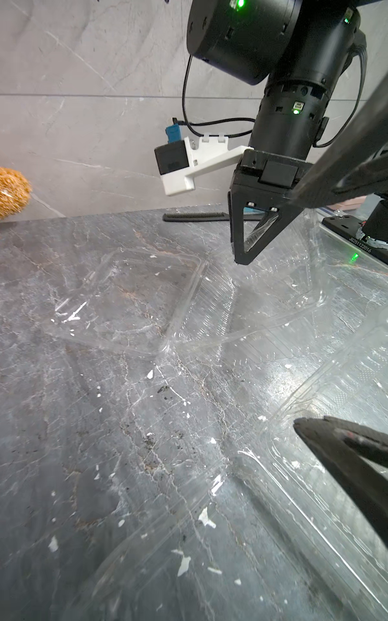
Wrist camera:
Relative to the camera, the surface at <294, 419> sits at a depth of 7.3 inches.
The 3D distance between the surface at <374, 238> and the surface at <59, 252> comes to 19.5 inches.
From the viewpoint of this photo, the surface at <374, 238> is 14.6 inches away.
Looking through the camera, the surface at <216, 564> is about 5.1 inches away.
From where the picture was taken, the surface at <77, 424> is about 7.0 inches away.
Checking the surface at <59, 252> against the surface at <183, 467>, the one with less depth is the surface at <183, 467>.
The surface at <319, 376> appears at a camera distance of 8.4 inches.
